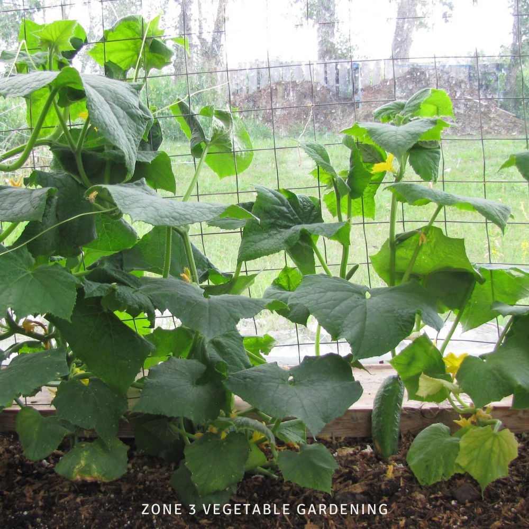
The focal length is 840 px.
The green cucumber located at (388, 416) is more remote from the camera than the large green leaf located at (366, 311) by 170mm.
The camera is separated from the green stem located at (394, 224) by 1158mm.
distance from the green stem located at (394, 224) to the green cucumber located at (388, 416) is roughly 274mm
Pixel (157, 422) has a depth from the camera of 1167mm.
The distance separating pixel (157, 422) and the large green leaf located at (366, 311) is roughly 349mm.
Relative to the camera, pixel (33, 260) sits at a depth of 1059mm.
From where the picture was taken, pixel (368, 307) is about 1031mm away.
